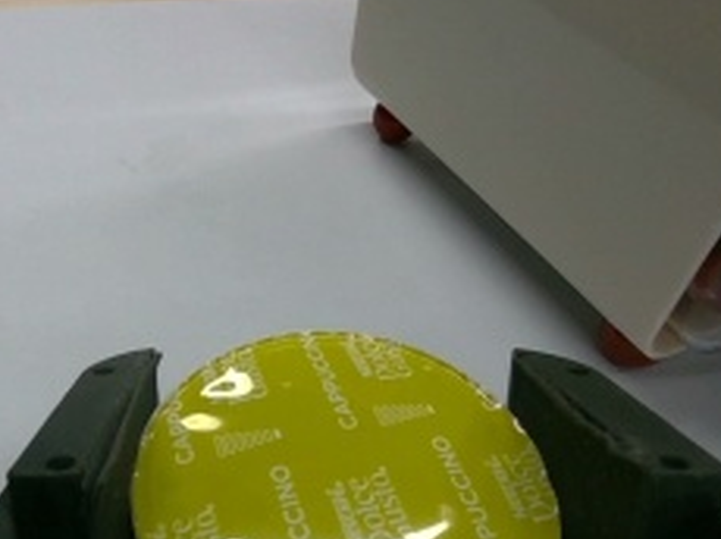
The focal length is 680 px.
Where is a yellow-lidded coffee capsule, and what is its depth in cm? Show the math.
Pixel: (346, 515)
Opposite edges: (136, 515), (556, 515)
Apparent size = 556 - 136 = 420 px
Real size: about 4.5 cm
Depth = focal length * real size / apparent size = 680 * 4.5 / 420 = 7.3 cm
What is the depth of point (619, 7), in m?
0.140
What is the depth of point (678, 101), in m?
0.132
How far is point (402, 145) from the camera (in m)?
0.255
